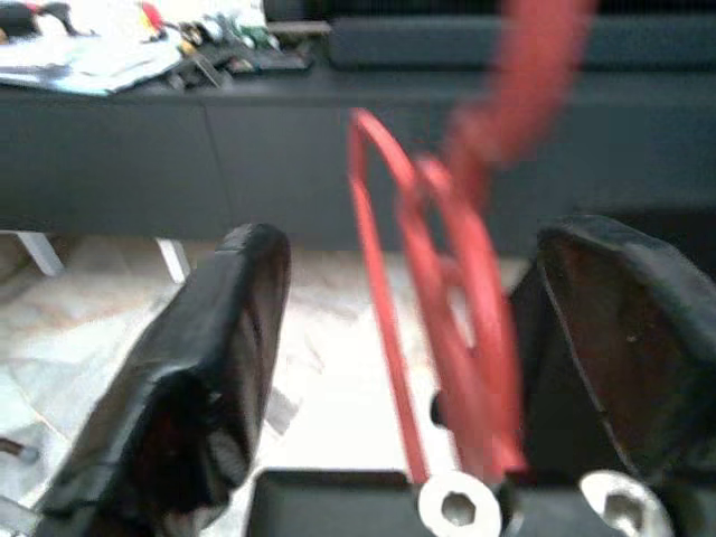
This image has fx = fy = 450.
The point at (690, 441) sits 0.06m from the camera.
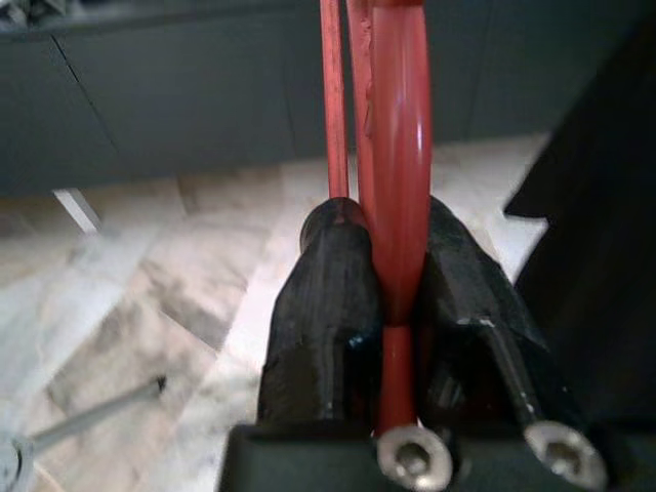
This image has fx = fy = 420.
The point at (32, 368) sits 0.92m from the camera.
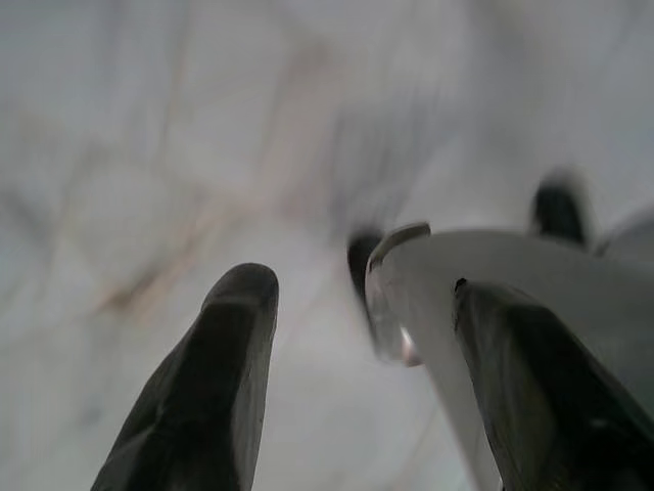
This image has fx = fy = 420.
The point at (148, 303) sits 0.66m from the camera.
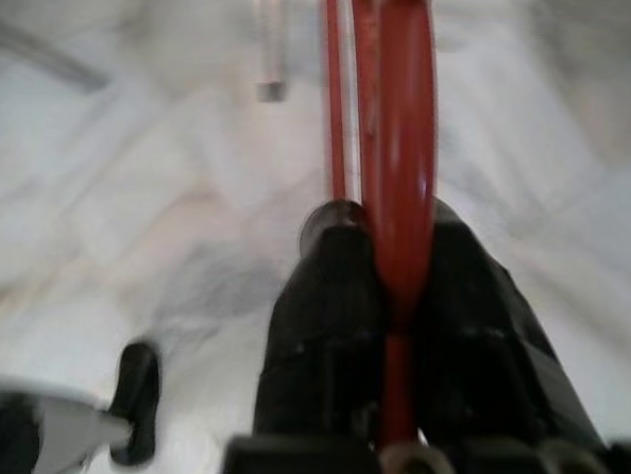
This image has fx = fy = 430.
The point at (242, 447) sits 0.06m from the camera.
